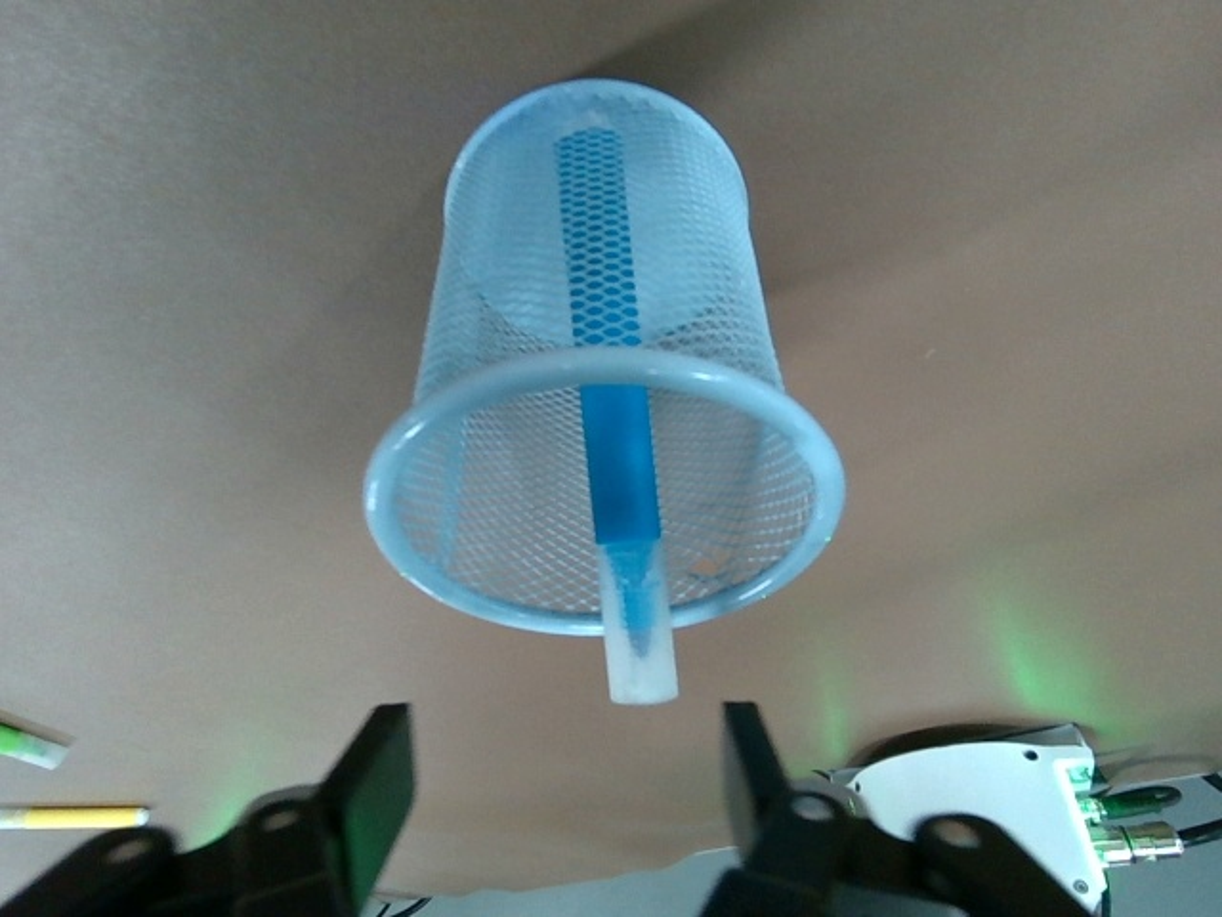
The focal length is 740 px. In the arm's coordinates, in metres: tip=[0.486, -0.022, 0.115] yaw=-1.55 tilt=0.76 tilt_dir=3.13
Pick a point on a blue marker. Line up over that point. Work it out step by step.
Blue marker: pixel (611, 411)
Where the gripper would land: (572, 633)
Offset right in the image ≈ 0.010 m
Offset up in the image ≈ 0.046 m
Image right, in the arm's axes = (cos(yaw), sin(yaw)) = (cos(-1.55), sin(-1.55)) = (0.021, -1.000)
Image up, in the arm's axes = (-sin(yaw), cos(yaw)) = (1.000, 0.021)
Move = offset right × image right + offset up × image up = 0.010 × (0.021, -1.000) + 0.046 × (1.000, 0.021) = (0.046, -0.009) m
Goal = tip + move = (0.486, -0.022) + (0.046, -0.009) = (0.532, -0.031) m
Distance to move = √(0.046² + (-0.009)²) = 0.047 m
Lined up to begin with (within 0.02 m)? 0.047 ≥ 0.02, so no
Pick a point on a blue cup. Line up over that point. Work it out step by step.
Blue cup: pixel (602, 289)
Where the gripper would land: (572, 633)
Offset right in the image ≈ 0.009 m
Offset up in the image ≈ 0.082 m
Image right, in the arm's axes = (cos(yaw), sin(yaw)) = (cos(-1.55), sin(-1.55)) = (0.021, -1.000)
Image up, in the arm's axes = (-sin(yaw), cos(yaw)) = (1.000, 0.021)
Move = offset right × image right + offset up × image up = 0.009 × (0.021, -1.000) + 0.082 × (1.000, 0.021) = (0.082, -0.007) m
Goal = tip + move = (0.486, -0.022) + (0.082, -0.007) = (0.568, -0.029) m
Distance to move = √(0.082² + (-0.007)²) = 0.082 m
Lined up to begin with (within 0.02 m)? 0.082 ≥ 0.02, so no
